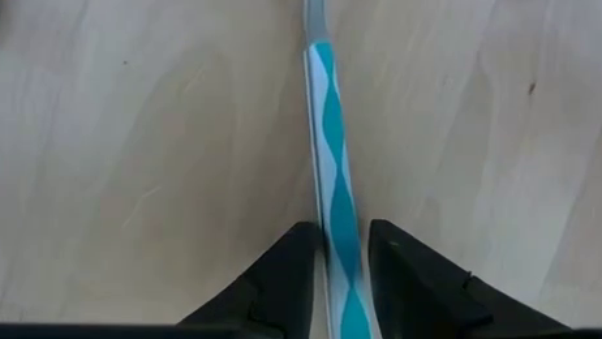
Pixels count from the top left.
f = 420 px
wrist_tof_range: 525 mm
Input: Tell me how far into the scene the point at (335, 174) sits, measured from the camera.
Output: 10.3 cm.
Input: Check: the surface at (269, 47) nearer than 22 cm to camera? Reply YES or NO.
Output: YES.
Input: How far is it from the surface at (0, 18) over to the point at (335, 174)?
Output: 8.1 cm.
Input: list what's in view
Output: patterned utensil-like handle, gripper fingers, wood-grain surface
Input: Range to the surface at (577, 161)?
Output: 12.6 cm.
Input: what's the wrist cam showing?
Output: A slim teal-and-white patterned handle lies on a pale wood-grain surface between two black gripper fingers.
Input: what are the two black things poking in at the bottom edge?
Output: They look like the gripper's fingers.
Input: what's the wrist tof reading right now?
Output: The wrist ToF reads 525 mm.
